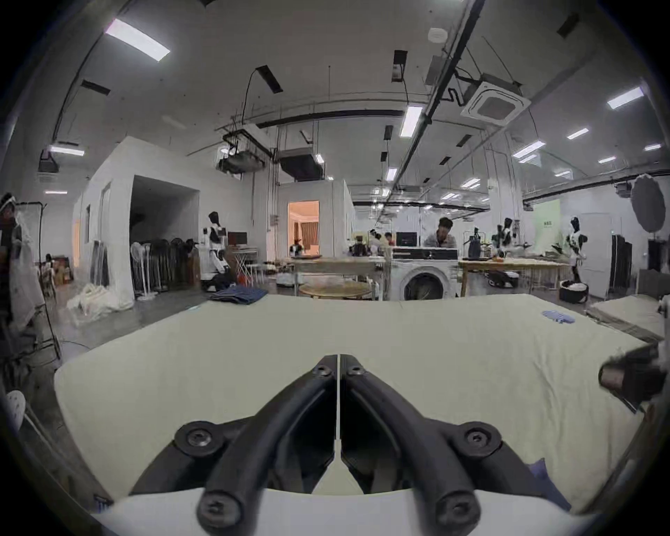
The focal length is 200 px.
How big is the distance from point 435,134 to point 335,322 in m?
8.228

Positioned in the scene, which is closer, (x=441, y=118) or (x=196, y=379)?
(x=196, y=379)

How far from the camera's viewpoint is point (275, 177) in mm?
6077

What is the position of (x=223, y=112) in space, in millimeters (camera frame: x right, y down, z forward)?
(-3354, -4697, 4113)

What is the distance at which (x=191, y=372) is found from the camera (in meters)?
0.351

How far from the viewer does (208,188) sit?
4.239 m

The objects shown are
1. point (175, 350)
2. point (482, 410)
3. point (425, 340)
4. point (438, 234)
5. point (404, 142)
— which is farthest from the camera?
point (404, 142)

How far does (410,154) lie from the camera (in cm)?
514.3

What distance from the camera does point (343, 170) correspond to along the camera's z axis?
329.26 inches

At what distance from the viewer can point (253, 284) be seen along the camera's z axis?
4.188 m

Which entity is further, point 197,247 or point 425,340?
point 197,247

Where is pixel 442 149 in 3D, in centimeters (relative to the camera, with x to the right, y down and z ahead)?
(465.8, -519.0, 684.9)

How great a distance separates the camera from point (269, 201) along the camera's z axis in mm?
5927

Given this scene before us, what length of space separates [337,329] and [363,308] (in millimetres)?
267

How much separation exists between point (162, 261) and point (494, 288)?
7.618 m

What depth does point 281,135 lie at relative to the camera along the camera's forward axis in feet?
18.116

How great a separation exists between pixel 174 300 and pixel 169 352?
3.315 metres

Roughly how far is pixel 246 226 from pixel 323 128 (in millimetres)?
4410

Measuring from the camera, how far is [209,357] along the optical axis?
0.429 meters

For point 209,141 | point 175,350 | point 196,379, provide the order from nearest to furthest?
point 196,379, point 175,350, point 209,141

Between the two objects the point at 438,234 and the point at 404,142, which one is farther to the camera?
the point at 404,142

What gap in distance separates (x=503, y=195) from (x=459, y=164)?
2.568m

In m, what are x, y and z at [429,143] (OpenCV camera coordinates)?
(3.890, -5.141, 6.563)
